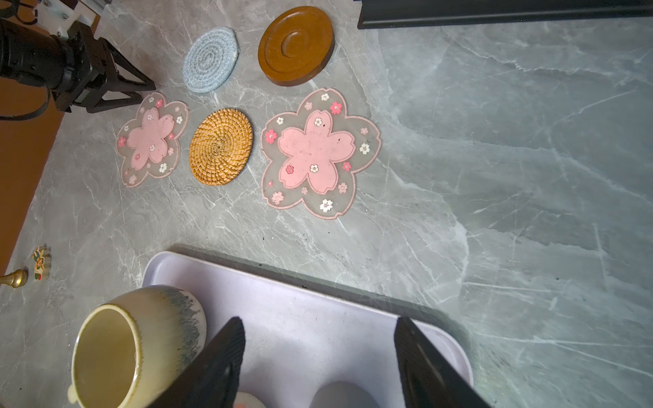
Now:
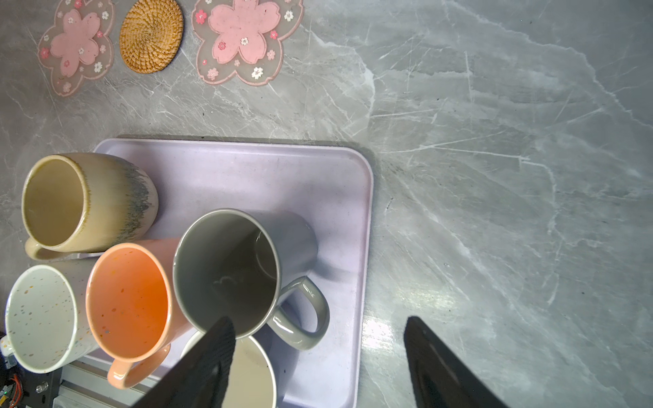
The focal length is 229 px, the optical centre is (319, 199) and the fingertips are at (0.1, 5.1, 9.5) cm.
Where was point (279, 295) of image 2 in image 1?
out of view
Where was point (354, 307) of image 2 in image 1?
out of view
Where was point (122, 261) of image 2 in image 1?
out of view
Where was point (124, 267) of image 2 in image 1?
out of view
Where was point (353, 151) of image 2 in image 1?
[444, 333]
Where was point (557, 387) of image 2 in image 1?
out of view
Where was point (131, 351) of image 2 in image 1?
out of view
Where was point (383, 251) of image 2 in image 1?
out of view
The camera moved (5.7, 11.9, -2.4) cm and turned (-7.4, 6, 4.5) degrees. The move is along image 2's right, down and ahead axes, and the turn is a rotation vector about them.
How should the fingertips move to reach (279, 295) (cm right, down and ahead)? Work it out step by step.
Match in image 1: out of view, so can't triangulate
Estimated depth ≈ 14.9 cm
Right of the camera ≈ -2.6 cm
Down from the camera ≈ 5.8 cm
From the fingertips = (right, down, depth) − fingertips = (-2.6, 5.8, 14.9) − (0.1, 5.1, 9.5) = (-2.7, 0.7, 5.4) cm
Would the fingertips close on that exact spot? no
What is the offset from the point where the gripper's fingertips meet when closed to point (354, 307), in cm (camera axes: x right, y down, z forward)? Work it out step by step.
Match in image 1: out of view, so can't triangulate
Estimated depth ≈ 24.2 cm
Right of the camera ≈ 3.7 cm
Down from the camera ≈ 10.7 cm
From the fingertips = (right, down, depth) − fingertips = (3.7, 10.7, 24.2) − (0.1, 5.1, 9.5) = (3.6, 5.6, 14.7) cm
Would the fingertips close on that exact spot? no
